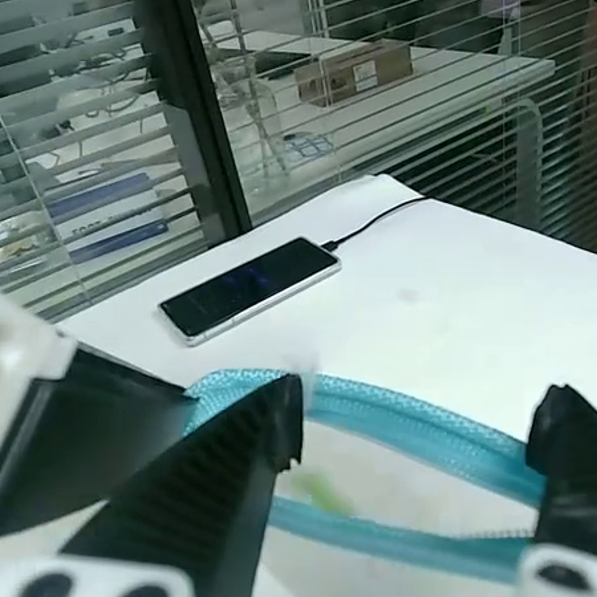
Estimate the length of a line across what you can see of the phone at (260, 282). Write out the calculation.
Physical span ≈ 17.3 cm
Opposite edges: (174, 326), (327, 249)
Span in the image = √((327 − 174)² + (326 − 249)²) = 171 px
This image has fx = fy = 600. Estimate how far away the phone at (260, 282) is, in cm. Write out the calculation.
Depth = focal length × physical span ÷ span in the image = 600 × 17.3 ÷ 171 = 60.7 cm
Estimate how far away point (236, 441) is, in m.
0.109
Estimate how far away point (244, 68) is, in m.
0.701
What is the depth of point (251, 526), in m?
0.101
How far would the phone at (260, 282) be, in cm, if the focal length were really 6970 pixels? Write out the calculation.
Depth = focal length × physical span ÷ span in the image = 6970 × 17.3 ÷ 171 = 705.2 cm
